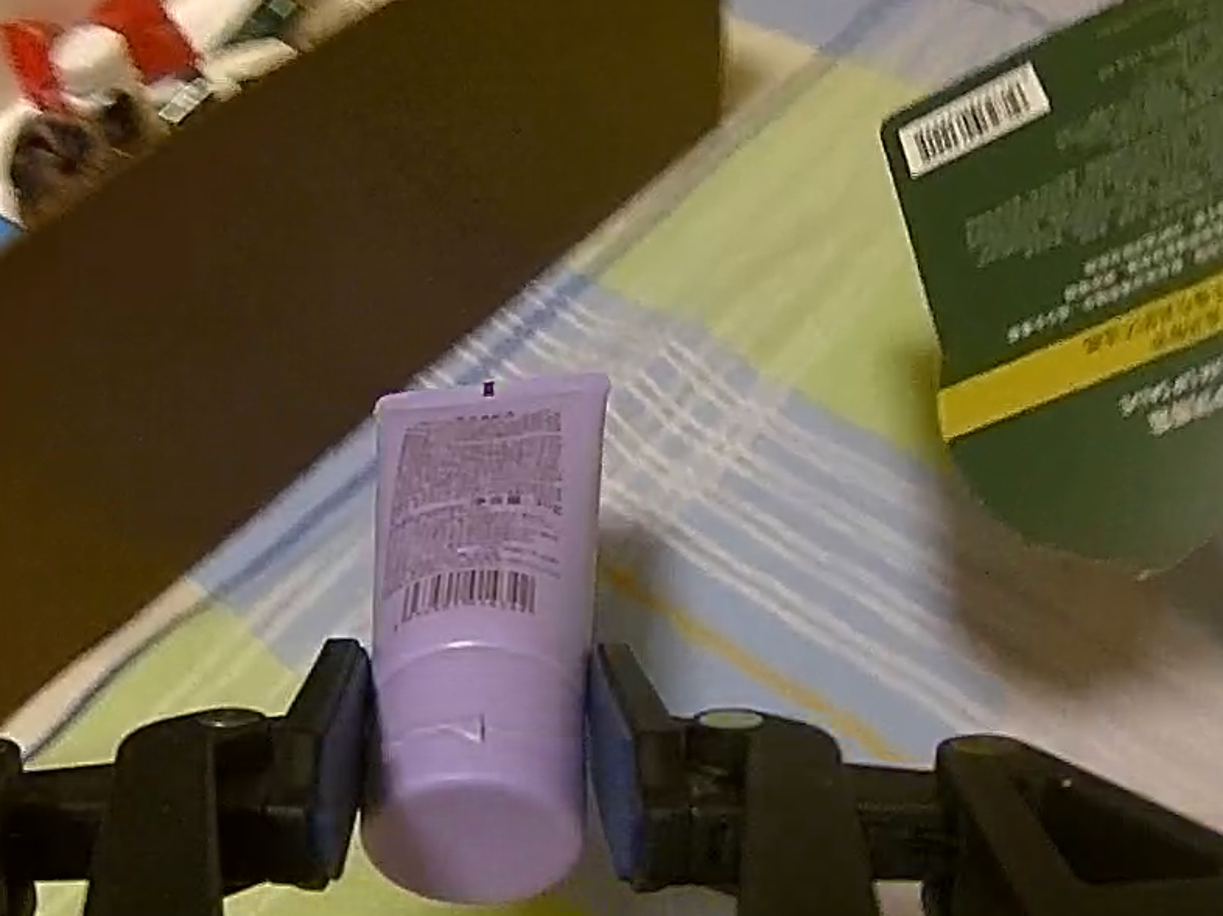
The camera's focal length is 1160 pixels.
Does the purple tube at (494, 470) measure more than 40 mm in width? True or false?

False

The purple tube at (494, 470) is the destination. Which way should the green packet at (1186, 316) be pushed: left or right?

Left

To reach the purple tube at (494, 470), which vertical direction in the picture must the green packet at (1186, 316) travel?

Down

